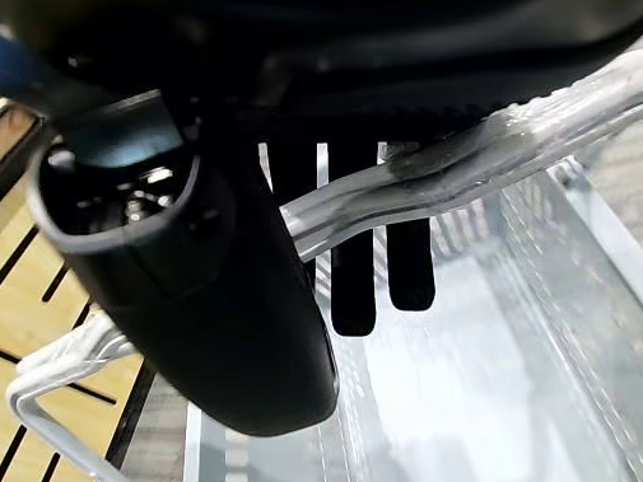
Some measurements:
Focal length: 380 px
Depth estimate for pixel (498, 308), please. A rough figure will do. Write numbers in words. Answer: thirty-nine centimetres
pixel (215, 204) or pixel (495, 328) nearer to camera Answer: pixel (215, 204)
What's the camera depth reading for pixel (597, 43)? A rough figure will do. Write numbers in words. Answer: five centimetres
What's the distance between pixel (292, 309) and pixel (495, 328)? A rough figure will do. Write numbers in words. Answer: thirty-seven centimetres
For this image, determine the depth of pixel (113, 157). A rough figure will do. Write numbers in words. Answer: six centimetres
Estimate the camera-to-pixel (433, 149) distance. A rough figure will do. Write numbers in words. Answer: nine centimetres
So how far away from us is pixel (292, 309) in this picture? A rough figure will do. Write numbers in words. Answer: seven centimetres
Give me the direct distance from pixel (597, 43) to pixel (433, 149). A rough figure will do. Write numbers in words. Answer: four centimetres
